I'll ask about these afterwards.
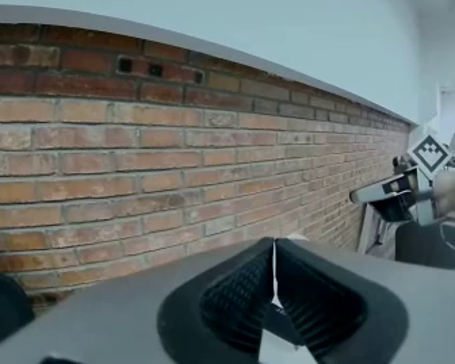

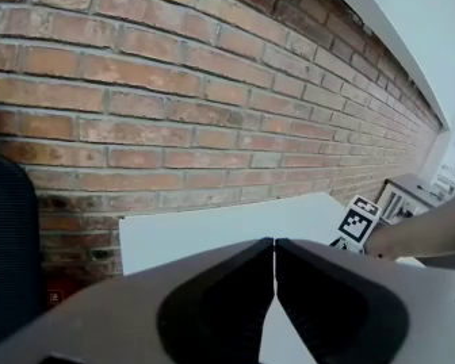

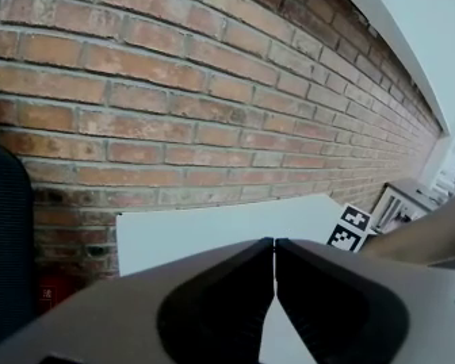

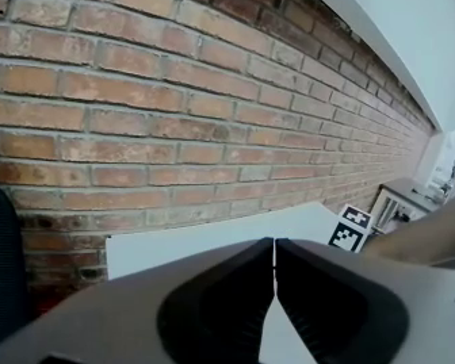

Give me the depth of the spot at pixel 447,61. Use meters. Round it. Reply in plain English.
The scene depth at the spot at pixel 447,61 is 0.84 m.
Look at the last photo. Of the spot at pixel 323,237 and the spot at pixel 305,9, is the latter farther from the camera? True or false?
false
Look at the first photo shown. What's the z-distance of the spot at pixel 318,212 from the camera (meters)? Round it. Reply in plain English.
From the look of it, the spot at pixel 318,212 is 1.05 m from the camera.
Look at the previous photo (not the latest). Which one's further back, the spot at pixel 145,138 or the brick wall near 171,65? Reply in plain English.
Between the spot at pixel 145,138 and the brick wall near 171,65, the one lying at greater depth is the spot at pixel 145,138.
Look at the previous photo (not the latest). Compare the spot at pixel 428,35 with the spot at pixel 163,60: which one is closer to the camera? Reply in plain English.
In the comparison between the spot at pixel 428,35 and the spot at pixel 163,60, the closer to the camera is the spot at pixel 163,60.
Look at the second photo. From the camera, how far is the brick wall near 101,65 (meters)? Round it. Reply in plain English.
The brick wall near 101,65 sits 0.32 m from the camera.
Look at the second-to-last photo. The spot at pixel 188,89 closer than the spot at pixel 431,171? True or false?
true
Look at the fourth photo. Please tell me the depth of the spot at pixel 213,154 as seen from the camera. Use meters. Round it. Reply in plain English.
The spot at pixel 213,154 sits 0.51 m from the camera.
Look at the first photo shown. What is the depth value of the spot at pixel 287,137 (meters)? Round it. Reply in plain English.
The camera sees the spot at pixel 287,137 at a depth of 0.78 m.
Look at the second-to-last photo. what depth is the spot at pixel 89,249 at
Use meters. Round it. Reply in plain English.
From the look of it, the spot at pixel 89,249 is 0.52 m from the camera.
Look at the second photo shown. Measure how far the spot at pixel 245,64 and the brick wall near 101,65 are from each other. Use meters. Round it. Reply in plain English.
The spot at pixel 245,64 and the brick wall near 101,65 are 0.30 m apart.
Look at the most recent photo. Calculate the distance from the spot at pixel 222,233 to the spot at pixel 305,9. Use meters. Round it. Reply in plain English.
The spot at pixel 305,9 lies at a distance from the spot at pixel 222,233 of about 0.68 m.
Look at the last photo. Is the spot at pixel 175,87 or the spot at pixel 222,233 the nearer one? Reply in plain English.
In the comparison between the spot at pixel 175,87 and the spot at pixel 222,233, the closer to the camera is the spot at pixel 175,87.
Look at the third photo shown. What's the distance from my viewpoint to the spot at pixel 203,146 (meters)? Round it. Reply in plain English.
The distance between the camera and the spot at pixel 203,146 comes out to 0.49 m.
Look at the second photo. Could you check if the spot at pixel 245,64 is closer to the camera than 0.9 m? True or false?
true
